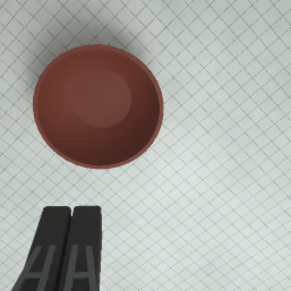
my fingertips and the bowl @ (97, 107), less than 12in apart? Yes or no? yes
